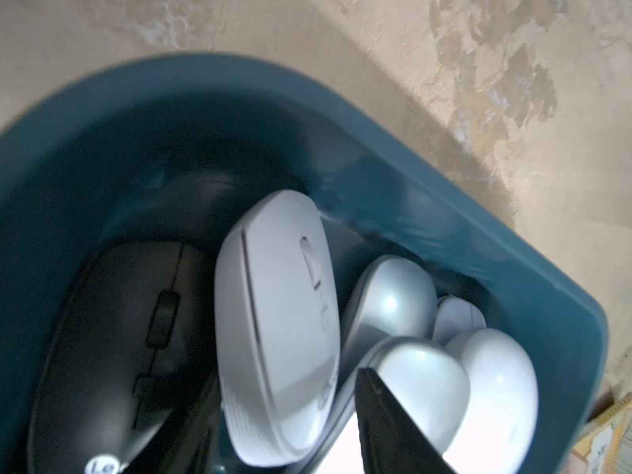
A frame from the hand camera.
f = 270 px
**Question:** Is the spot at pixel x=523, y=208 set back farther from the camera than the spot at pixel x=23, y=420?
**Answer:** yes

**Question:** Between the spot at pixel x=552, y=416 and the spot at pixel x=523, y=208, how far is it? Tell me briefly.
**Answer:** Roughly 12 centimeters in a straight line.

**Question:** So how far is the spot at pixel x=91, y=441 from the spot at pixel x=585, y=354? Tell me briefly.
**Answer:** About 20 centimeters, straight-line.

**Question:** For this image, is the camera closer to the spot at pixel x=245, y=51 or not, when compared with the spot at pixel x=585, y=354?
**Answer:** yes

**Question:** which of the spot at pixel x=91, y=441 and the spot at pixel x=490, y=44 does the camera see from farther away
Answer in a sentence.
**Answer:** The spot at pixel x=490, y=44 is farther.

**Question:** Is distance camera to the spot at pixel x=552, y=416 smaller than 26 centimeters?
**Answer:** yes

**Question:** Work out how far the spot at pixel x=23, y=420 is from the spot at pixel x=490, y=44. Tell me briefly.
**Answer:** Straight line: 25 centimeters.

